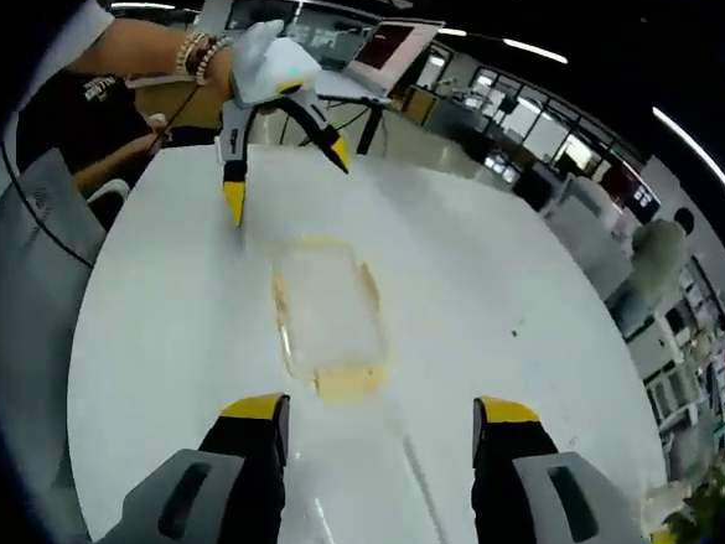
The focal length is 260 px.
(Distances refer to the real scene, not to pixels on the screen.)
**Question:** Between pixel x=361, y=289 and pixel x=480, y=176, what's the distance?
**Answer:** 411.2 cm

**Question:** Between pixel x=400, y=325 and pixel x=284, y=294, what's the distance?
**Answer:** 13.8 cm

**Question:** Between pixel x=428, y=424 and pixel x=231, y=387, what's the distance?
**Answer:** 19.3 cm

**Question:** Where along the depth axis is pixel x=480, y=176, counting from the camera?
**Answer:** 365.6 cm

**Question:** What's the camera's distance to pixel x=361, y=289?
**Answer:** 31.9 cm

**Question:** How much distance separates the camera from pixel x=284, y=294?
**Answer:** 28.1 cm

